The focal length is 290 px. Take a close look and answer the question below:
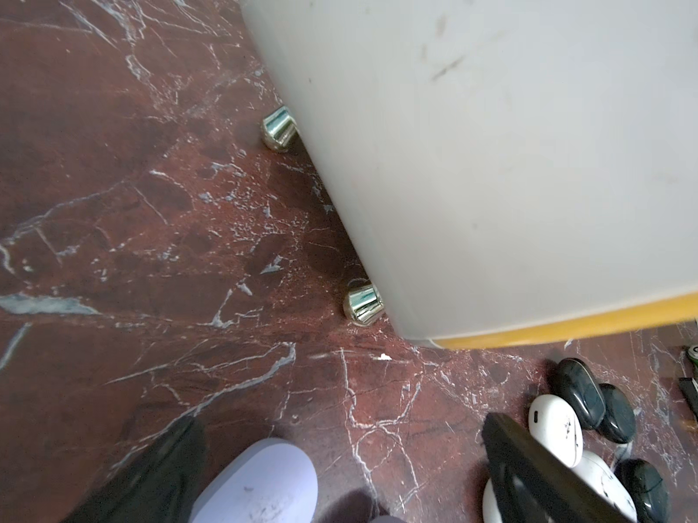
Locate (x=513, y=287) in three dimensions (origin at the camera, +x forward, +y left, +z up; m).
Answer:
(0.067, -0.037, -0.006)

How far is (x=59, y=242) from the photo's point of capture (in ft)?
0.448

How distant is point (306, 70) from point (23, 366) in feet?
0.523

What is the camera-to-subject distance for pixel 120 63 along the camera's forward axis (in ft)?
0.572

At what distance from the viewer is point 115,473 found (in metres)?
0.124

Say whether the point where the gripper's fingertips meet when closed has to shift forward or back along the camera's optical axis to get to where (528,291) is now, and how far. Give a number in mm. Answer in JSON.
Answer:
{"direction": "back", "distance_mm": 31}

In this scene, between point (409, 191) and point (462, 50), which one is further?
point (409, 191)

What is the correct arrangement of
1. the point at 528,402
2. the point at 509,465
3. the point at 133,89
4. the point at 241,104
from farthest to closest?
the point at 528,402
the point at 241,104
the point at 133,89
the point at 509,465

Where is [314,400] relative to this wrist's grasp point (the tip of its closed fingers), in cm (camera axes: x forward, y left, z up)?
(7.6, 1.9, -2.6)

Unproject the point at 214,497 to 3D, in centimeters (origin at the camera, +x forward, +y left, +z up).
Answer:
(11.8, 5.4, -8.9)

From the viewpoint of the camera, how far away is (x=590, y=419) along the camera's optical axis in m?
0.257

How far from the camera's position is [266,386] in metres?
0.161

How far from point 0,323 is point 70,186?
65mm

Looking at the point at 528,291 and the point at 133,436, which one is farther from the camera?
the point at 133,436

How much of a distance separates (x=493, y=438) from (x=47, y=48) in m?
0.274

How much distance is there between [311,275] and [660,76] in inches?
6.68

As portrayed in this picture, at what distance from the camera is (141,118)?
171mm

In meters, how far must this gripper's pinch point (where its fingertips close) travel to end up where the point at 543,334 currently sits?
0.063

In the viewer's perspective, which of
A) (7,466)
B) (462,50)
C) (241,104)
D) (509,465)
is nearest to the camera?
(462,50)

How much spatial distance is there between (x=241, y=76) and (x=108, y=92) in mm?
84

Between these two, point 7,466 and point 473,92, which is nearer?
point 473,92

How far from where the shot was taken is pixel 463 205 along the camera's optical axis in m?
0.071

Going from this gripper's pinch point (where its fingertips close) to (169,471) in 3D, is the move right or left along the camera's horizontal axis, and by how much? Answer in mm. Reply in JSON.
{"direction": "left", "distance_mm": 46}

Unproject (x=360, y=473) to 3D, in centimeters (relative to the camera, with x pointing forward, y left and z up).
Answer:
(17.2, -0.6, -11.6)

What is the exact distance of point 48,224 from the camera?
0.449 ft

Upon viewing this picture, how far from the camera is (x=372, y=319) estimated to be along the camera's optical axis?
7.47 inches

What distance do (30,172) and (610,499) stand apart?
0.428m
